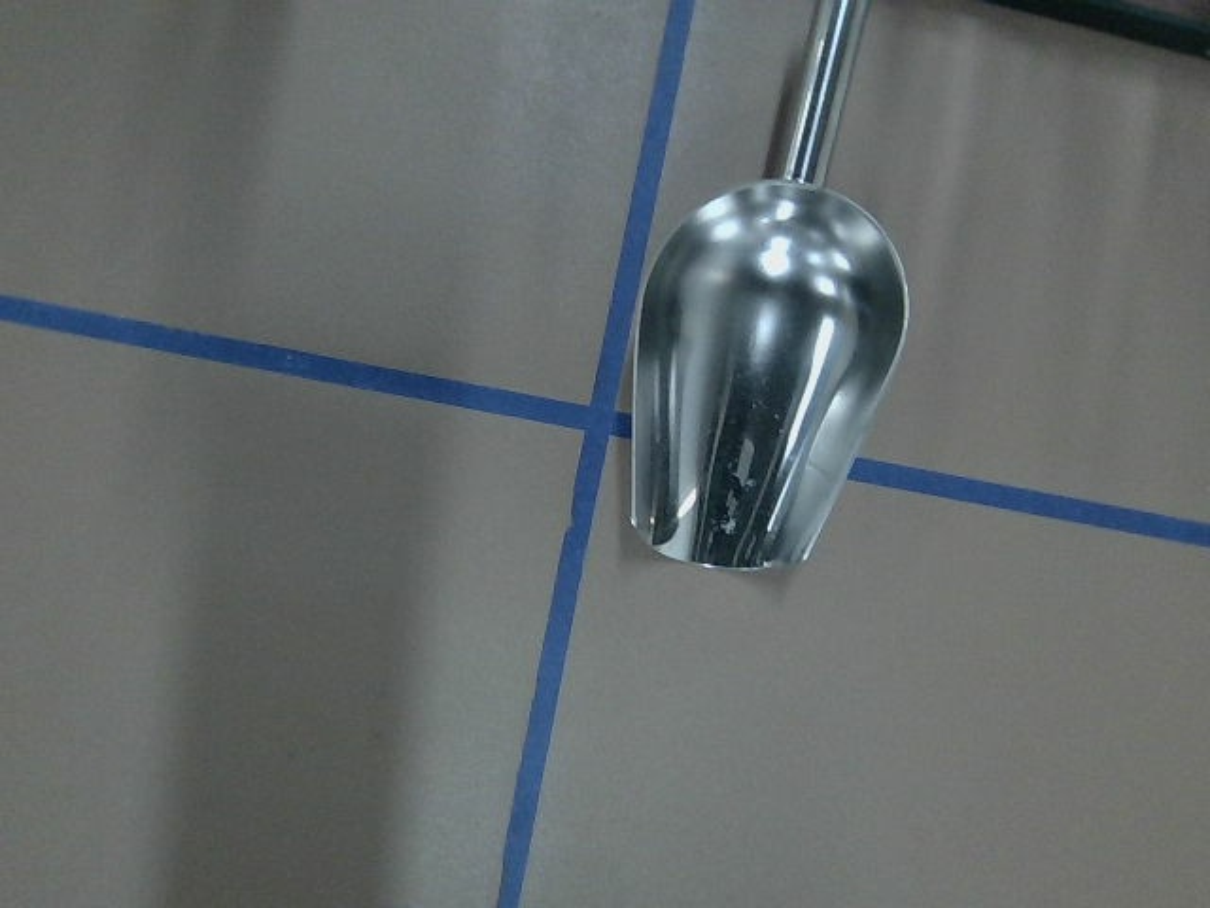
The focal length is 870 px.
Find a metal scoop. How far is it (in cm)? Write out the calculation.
Position in the image: (776, 297)
Edges: (671, 238), (901, 334)
Apparent span = sqrt((901 - 671)**2 + (334 - 238)**2) = 249 px
True span ~ 9.1 cm
Depth = focal length * true span / apparent span = 870 * 9.1 / 249 = 31.8 cm
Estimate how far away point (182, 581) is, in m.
0.337
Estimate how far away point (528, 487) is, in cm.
34.7
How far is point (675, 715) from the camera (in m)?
0.351
